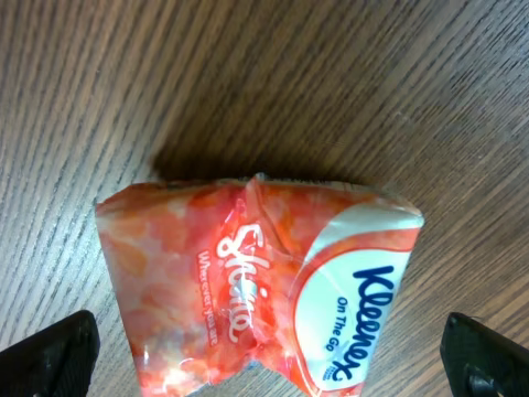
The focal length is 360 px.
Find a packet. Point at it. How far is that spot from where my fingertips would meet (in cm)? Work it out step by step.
Where the fingertips would meet: at (269, 329), depth ≈ 9.5 cm
Packet: at (257, 264), depth ≈ 8.4 cm
Ahead = object depth - fingertip depth = 8.4 - 9.5 = -1.1 cm
Right of the fingertips ≈ -0.3 cm
Down from the fingertips ≈ -1.9 cm
Distance = √(ahead² + right² + down²) = √((-1.1)² + (-0.3)² + (-1.9)²) = 2.2 cm
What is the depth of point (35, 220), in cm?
11.1
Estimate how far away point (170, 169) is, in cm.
10.2
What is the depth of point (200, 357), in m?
0.09
